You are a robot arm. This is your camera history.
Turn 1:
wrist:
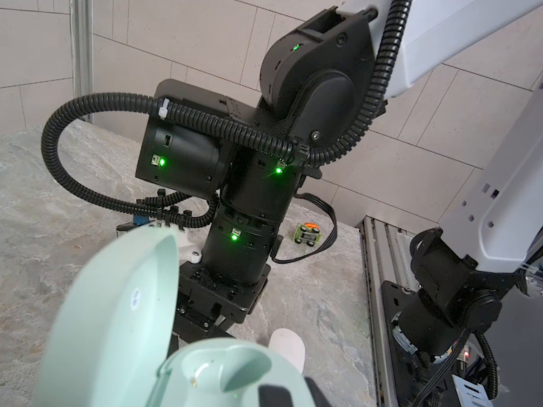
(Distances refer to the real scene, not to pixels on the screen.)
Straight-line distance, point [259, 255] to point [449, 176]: 21.7 inches.
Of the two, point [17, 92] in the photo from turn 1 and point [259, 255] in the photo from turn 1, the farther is point [17, 92] in the photo from turn 1.
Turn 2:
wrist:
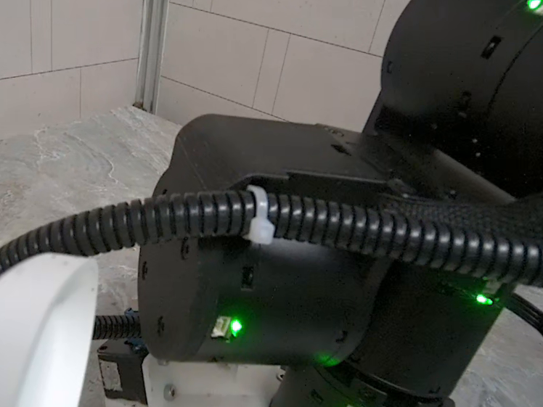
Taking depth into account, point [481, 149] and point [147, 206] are 3.8 inches apart.
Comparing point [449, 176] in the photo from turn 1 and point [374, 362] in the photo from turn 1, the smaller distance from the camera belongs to point [374, 362] in the photo from turn 1.
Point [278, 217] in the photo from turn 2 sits 4.7 inches from the camera.
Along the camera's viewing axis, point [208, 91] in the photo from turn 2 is 34.5 inches out.
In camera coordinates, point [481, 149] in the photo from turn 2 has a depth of 6.1 inches.
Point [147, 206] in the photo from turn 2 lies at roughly 4.5 inches from the camera.
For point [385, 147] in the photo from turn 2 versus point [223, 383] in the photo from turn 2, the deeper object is point [223, 383] in the photo from turn 2.
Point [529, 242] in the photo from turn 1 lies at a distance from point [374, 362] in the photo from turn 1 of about 8.1 inches.
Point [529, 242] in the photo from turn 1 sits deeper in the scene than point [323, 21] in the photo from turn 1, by 3.7 inches.
